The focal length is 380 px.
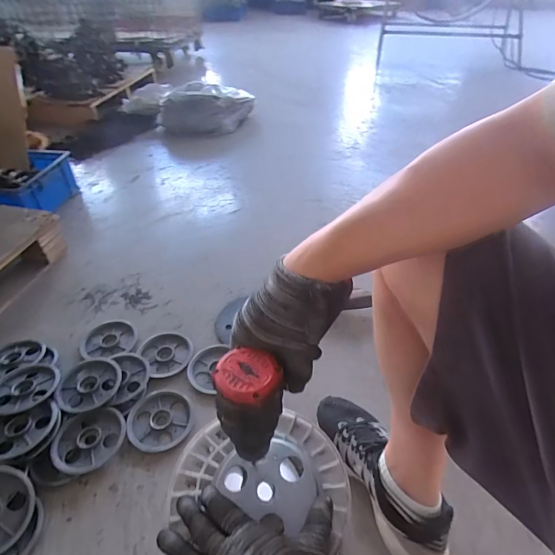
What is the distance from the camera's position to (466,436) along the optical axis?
1.335 feet

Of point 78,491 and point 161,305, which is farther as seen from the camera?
point 161,305

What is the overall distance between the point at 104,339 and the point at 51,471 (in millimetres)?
297

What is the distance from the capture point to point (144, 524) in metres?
0.606

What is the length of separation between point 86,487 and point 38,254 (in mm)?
703

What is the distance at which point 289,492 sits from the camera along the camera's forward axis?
16.40 inches

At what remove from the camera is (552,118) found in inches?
11.76

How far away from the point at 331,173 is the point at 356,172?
107 mm

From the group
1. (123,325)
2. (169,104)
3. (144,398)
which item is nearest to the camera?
(144,398)

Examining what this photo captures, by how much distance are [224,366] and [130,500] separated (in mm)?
462

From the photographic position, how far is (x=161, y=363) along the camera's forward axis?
842 millimetres

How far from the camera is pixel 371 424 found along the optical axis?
673 millimetres

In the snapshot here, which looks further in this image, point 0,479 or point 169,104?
point 169,104

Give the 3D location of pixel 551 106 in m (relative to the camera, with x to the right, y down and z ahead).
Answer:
(0.217, -0.135, 0.301)

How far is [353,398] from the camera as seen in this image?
78.4 cm

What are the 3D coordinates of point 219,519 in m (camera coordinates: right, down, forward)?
(-0.057, 0.239, 0.374)

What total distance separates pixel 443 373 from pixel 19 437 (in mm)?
706

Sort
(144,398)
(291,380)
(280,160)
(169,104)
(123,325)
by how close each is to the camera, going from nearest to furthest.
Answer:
(291,380), (144,398), (123,325), (280,160), (169,104)

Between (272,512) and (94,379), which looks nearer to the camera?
(272,512)

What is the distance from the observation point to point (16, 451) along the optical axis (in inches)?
25.55

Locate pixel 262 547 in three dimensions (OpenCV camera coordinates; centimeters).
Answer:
(-1.3, 23.9, 33.7)

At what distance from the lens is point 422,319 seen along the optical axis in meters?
0.429

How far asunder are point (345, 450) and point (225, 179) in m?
1.228
